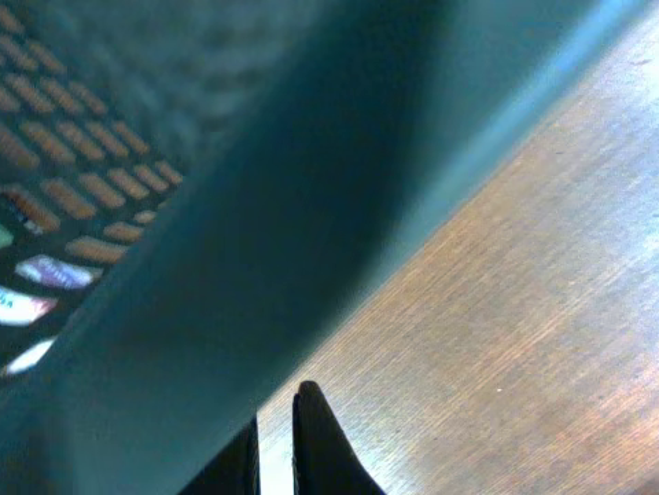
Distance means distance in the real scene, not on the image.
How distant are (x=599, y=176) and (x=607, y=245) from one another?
0.045 meters

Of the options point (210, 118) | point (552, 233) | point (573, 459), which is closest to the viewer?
point (210, 118)

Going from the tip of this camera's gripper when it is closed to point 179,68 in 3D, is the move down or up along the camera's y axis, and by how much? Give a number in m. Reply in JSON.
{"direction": "up", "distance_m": 0.147}

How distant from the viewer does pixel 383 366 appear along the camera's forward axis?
1.084ft

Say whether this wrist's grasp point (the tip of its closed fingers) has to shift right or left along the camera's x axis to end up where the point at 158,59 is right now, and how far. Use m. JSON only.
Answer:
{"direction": "left", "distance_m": 0.099}

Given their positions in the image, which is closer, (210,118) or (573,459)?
(210,118)

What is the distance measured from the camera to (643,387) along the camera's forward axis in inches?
12.53

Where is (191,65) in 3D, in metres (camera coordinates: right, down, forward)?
(-0.087, -0.115, 0.274)

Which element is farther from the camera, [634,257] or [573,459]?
[573,459]

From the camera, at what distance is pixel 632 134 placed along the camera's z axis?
28.9 cm

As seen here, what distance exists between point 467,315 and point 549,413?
0.093 meters

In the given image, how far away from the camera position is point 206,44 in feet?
0.893

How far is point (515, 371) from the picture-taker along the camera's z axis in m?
0.323

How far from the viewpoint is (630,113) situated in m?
0.287

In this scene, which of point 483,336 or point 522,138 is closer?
point 522,138

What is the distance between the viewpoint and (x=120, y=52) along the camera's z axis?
27.0 centimetres

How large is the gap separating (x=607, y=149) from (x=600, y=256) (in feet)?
0.225

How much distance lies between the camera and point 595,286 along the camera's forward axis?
12.13 inches

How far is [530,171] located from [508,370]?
0.454ft

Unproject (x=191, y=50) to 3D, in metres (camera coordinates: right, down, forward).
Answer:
(-0.087, -0.124, 0.273)

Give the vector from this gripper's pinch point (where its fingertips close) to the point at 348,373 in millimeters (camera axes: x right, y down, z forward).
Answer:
(22, 60, 239)

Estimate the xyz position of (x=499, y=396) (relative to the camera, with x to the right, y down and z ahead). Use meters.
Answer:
(0.120, 0.107, 0.328)

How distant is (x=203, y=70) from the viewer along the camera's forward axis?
0.902 feet

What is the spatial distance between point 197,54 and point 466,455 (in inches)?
13.32

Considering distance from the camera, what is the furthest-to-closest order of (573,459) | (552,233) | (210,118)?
(573,459), (552,233), (210,118)

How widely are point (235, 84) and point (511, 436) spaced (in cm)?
31.1

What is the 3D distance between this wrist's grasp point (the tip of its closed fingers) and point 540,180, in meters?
0.261
